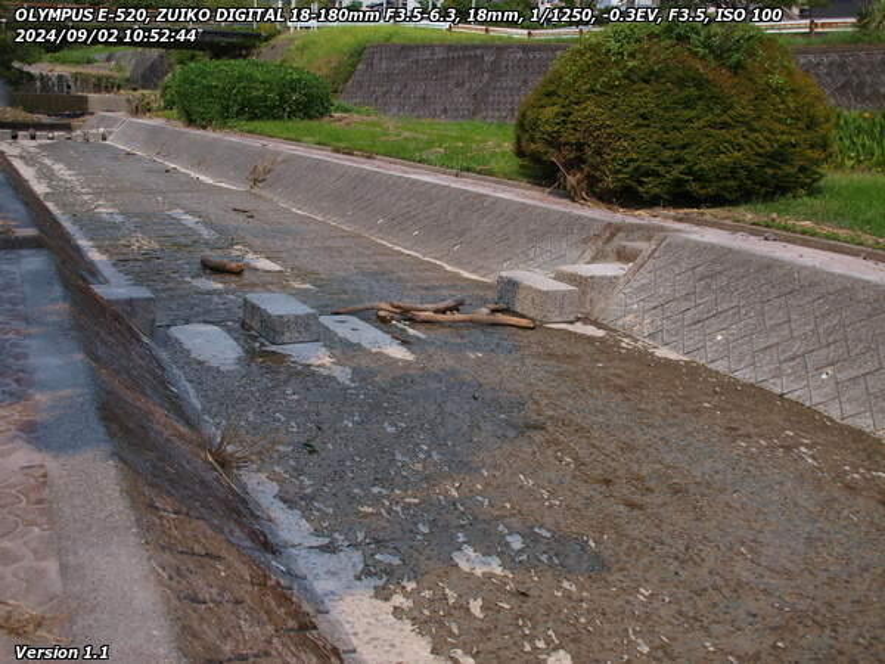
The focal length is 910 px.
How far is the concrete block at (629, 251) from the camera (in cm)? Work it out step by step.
Opposite edges: (615, 247), (648, 247)
True size ≈ 32.5 cm
Apparent size = 648 - 615 = 33 px
Depth = focal length · true size / apparent size = 910 · 32.5 / 33 = 896.2 cm
